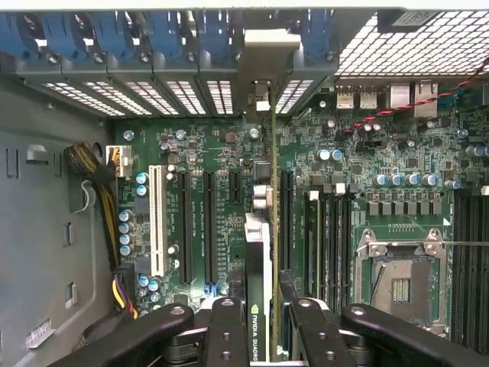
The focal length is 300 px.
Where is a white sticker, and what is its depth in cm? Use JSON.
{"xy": [411, 18], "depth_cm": 10.3}
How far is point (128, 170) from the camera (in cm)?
23.1
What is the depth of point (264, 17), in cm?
11.5
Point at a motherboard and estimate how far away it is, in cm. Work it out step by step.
Position in the image: (365, 221)
Opposite edges: (120, 222), (455, 212)
Apparent size = √((455 - 120)² + (222 - 212)²) = 335 px
Actual size ≈ 27.3 cm
Distance from the camera = focal length · actual size / apparent size = 300 · 27.3 / 335 = 24.4 cm
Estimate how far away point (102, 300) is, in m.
0.23
